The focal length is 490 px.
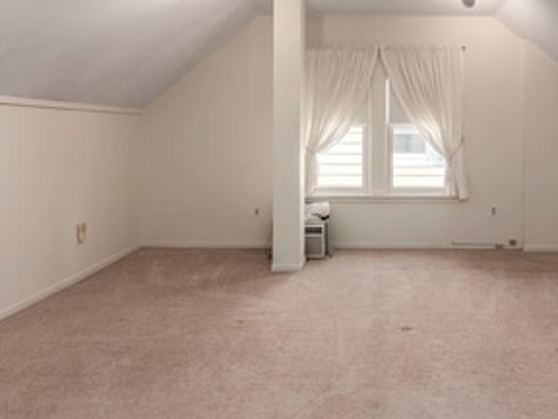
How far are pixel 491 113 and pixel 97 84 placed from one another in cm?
409

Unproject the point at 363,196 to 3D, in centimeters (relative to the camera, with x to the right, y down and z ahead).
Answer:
(101, -17, 570)

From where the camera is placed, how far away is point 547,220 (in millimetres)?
5261

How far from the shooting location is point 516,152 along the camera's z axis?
5285 millimetres

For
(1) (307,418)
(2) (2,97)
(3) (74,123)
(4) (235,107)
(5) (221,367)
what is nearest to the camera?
(1) (307,418)

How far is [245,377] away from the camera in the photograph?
119 inches

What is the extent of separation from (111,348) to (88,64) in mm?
2262

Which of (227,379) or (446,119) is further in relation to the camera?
(446,119)

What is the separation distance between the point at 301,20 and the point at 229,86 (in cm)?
152

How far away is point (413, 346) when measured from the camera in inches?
127

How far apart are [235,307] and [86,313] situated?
1097mm

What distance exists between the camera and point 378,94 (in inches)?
217

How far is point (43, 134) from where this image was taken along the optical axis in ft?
15.0

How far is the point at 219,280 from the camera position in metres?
4.91

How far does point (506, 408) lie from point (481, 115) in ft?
12.2

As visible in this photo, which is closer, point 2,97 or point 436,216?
point 2,97

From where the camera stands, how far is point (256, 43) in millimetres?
5740

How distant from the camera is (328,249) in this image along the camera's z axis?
222 inches

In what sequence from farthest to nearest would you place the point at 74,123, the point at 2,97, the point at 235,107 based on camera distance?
the point at 235,107
the point at 74,123
the point at 2,97

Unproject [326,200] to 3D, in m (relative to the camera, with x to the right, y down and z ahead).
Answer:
(0.60, -0.13, 5.81)

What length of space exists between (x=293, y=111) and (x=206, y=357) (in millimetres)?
2363

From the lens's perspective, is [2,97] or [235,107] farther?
[235,107]

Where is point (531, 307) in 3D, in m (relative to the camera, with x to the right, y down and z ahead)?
(1.99, 0.76, 3.69)
